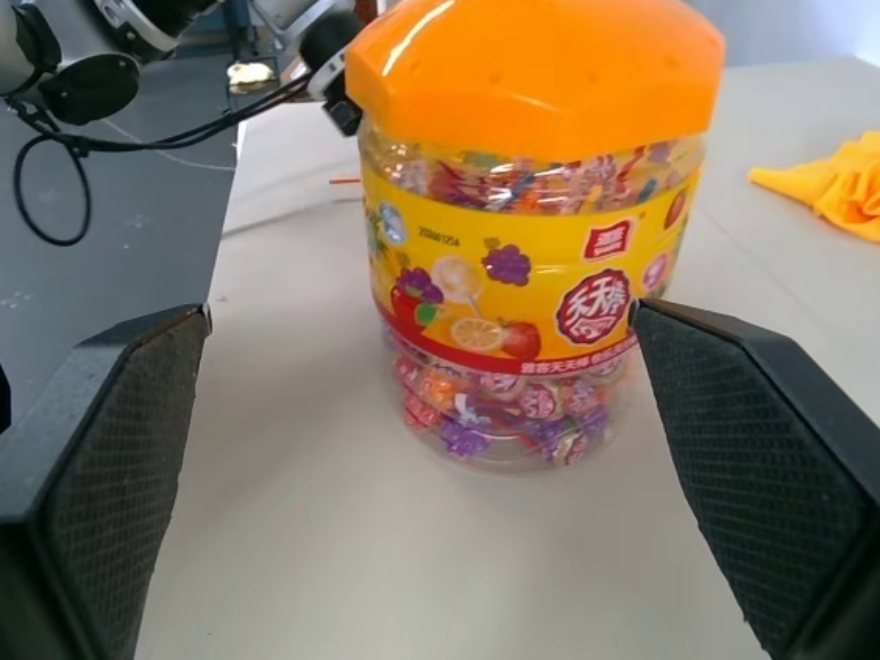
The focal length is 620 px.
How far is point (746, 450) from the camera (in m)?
0.071
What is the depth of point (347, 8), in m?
0.408
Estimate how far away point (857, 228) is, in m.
0.447
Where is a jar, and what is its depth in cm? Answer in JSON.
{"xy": [531, 167], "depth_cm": 21.0}
